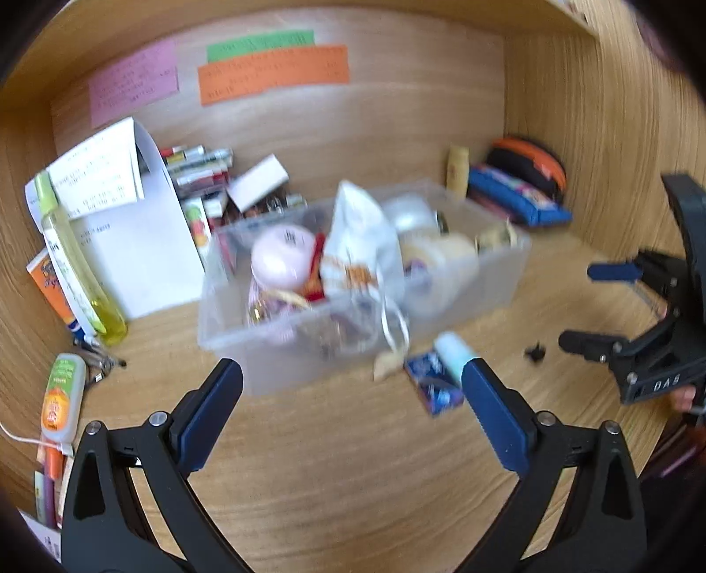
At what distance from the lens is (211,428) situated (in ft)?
0.240

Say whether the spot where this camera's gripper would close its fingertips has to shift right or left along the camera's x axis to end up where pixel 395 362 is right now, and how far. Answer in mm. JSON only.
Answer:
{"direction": "right", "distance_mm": 32}

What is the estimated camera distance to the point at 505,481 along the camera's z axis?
11.7cm

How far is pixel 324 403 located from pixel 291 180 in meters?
0.314

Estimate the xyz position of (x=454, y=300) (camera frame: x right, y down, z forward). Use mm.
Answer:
(79, 13, 202)

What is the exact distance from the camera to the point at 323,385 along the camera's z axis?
19.4cm

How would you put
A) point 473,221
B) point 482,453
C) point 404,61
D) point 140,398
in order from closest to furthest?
point 482,453, point 140,398, point 473,221, point 404,61

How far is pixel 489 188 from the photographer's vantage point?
0.376m

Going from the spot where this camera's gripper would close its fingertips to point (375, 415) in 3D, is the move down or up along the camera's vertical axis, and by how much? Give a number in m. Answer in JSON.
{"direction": "down", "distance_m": 0.055}

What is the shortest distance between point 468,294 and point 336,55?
357 millimetres

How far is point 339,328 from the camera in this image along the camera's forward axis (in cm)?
16.7

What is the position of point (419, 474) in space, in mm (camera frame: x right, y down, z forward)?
(41, 117, 134)

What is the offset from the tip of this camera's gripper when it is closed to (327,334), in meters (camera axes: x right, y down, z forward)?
(-0.016, -0.004, 0.036)

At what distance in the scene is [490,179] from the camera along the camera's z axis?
0.376m

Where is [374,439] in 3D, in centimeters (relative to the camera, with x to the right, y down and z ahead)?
(1.4, 10.1, 15.7)

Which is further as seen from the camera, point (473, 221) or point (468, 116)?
point (468, 116)

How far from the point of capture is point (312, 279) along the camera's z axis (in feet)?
0.612

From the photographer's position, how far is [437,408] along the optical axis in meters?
0.164

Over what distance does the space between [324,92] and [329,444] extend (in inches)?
15.98

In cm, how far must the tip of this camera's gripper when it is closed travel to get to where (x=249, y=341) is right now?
6.1

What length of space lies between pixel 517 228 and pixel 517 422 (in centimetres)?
39.3

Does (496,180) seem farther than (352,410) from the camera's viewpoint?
Yes

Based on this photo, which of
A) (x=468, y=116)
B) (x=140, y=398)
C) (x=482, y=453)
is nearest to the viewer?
(x=482, y=453)

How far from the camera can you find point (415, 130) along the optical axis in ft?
1.264

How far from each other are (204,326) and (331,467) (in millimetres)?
117

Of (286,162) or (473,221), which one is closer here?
(473,221)

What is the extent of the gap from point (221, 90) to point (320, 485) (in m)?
0.430
